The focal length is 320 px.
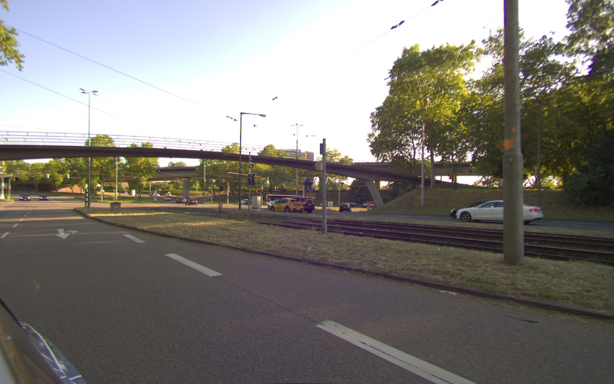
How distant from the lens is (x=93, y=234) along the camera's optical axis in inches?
505

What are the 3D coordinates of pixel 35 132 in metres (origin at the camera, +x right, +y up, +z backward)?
(-25.51, 5.44, -30.54)

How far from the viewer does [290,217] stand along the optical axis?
20.7 m

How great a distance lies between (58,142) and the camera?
34303 millimetres

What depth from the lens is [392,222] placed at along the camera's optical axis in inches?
639

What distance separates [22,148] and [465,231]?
3759 cm

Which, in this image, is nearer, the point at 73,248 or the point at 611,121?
the point at 73,248

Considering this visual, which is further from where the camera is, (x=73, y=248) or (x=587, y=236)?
(x=587, y=236)

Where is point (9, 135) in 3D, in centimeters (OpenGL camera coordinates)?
(-2730, 505, -2975)

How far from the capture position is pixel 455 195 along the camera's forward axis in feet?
124

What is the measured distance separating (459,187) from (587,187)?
16198mm

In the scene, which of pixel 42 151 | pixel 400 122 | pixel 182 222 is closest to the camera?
pixel 182 222

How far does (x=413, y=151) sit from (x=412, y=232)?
51488 millimetres

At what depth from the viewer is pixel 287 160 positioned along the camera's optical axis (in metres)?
41.2

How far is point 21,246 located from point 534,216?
22790mm

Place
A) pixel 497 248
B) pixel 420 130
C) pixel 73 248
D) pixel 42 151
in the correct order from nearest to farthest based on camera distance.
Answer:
1. pixel 497 248
2. pixel 73 248
3. pixel 42 151
4. pixel 420 130

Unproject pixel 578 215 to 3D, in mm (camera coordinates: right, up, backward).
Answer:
(21100, -1856, -24370)

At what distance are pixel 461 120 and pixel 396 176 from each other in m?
14.1

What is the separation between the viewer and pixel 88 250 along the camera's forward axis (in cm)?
886

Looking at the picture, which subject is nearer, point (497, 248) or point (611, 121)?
point (497, 248)

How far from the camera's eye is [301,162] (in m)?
42.2

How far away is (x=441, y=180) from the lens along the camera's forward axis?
1956 inches

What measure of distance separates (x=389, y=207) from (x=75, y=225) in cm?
3567
